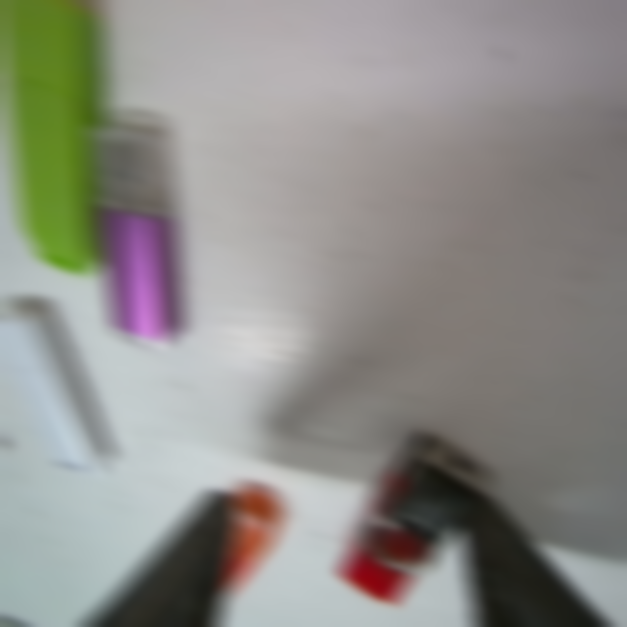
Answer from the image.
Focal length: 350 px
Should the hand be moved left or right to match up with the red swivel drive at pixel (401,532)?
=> The red swivel drive at pixel (401,532) lies to the gripper's right.
